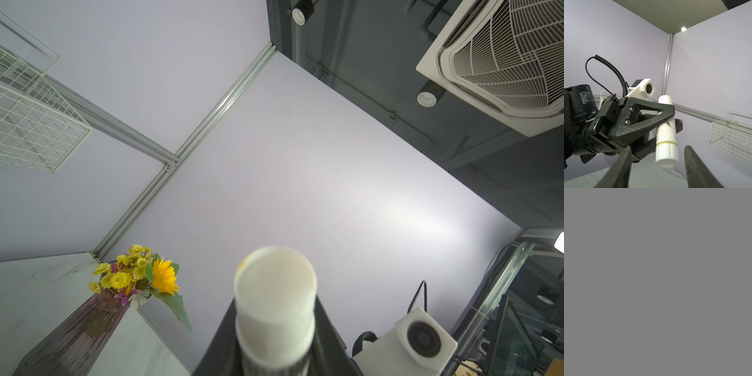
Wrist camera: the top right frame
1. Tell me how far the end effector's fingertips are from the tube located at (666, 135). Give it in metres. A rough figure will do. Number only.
0.03
